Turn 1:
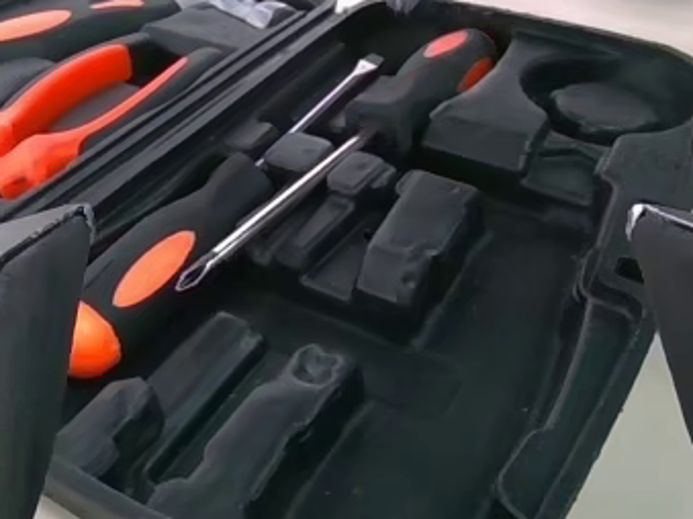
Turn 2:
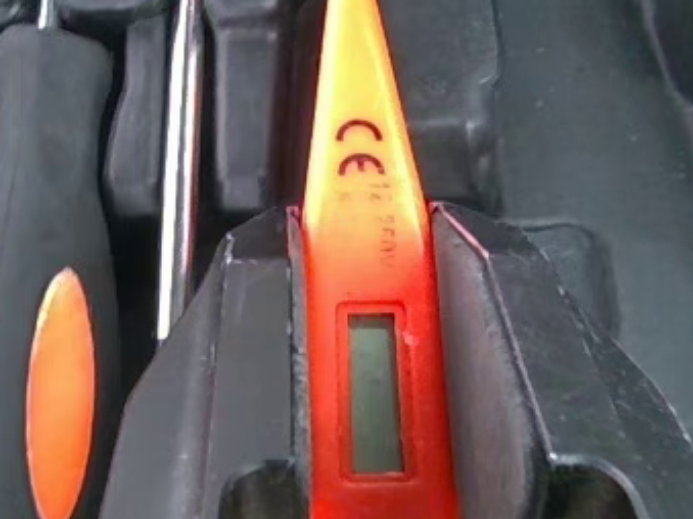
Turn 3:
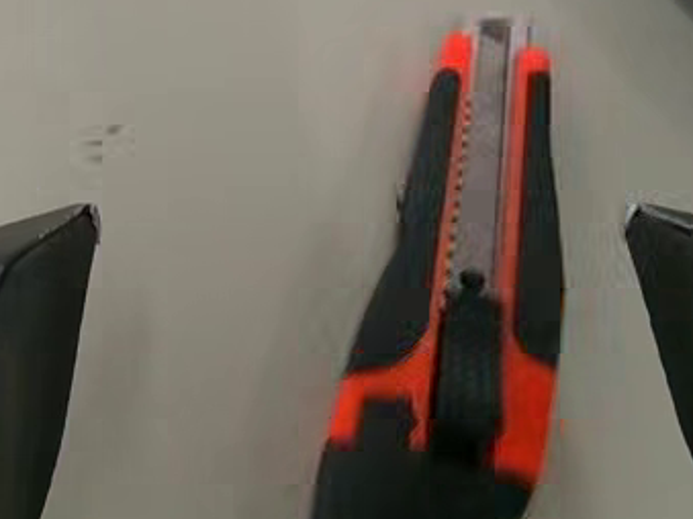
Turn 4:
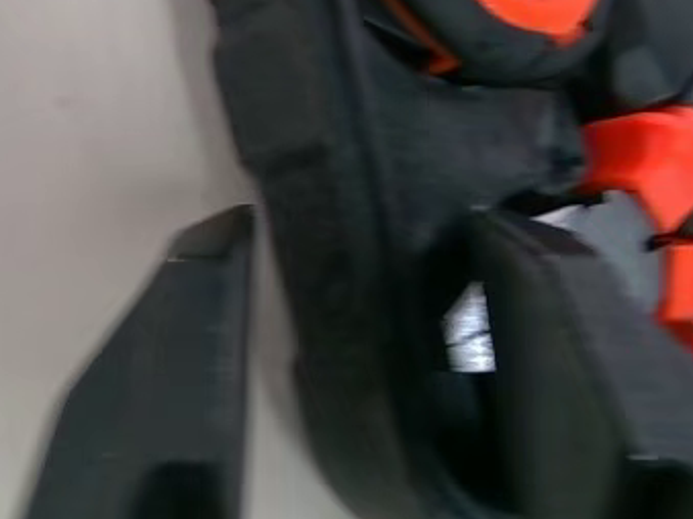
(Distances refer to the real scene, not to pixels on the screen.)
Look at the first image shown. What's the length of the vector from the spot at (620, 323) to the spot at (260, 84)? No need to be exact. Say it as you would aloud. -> six inches
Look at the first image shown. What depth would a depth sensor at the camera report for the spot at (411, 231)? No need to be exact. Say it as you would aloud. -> nine inches
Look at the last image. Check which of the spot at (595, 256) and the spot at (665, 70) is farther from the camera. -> the spot at (665, 70)
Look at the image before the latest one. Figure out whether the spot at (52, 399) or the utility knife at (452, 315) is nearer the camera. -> the spot at (52, 399)
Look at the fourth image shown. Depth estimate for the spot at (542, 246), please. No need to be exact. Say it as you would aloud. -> three inches
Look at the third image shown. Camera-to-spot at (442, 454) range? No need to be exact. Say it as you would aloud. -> six inches
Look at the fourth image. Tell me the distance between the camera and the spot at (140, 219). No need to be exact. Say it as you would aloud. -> four inches
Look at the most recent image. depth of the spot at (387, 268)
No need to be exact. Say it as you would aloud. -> four inches
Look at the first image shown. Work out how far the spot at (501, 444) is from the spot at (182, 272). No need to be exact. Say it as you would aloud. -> three inches
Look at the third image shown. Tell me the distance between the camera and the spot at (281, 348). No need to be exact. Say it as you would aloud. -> six inches
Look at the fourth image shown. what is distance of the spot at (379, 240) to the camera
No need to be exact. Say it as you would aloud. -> four inches
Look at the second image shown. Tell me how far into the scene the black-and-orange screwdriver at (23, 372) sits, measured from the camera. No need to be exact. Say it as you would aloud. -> four inches
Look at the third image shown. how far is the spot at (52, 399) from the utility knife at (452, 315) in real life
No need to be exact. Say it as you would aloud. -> three inches
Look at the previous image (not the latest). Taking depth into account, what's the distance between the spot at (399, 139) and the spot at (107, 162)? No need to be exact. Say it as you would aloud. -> three inches
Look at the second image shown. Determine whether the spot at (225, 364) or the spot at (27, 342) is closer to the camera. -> the spot at (225, 364)
